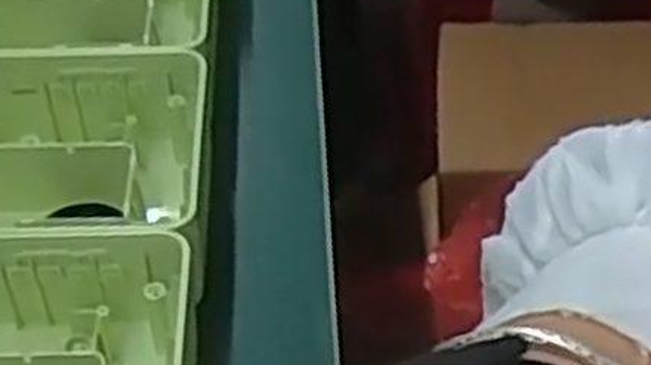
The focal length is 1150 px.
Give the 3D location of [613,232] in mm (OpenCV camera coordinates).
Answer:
(73, 13, 291)

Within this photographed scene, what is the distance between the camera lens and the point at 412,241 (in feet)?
4.092

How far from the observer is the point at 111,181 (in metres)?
0.463

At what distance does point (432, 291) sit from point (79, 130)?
1.508 feet

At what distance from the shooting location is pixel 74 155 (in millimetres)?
454

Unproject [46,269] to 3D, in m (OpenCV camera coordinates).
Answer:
(-0.101, 0.031, 0.410)

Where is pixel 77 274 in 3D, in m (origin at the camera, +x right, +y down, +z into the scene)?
(-0.089, 0.033, 0.409)

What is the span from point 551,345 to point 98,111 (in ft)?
0.974

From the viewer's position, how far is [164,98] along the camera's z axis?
48.2cm

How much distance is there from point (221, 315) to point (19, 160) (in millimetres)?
146

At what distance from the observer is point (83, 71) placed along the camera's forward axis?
1.578 feet

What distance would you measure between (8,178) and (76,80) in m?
0.052

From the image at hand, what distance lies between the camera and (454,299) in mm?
897

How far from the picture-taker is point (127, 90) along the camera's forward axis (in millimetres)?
484

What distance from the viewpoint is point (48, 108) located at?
1.608 ft

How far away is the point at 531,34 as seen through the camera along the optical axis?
111.5 cm
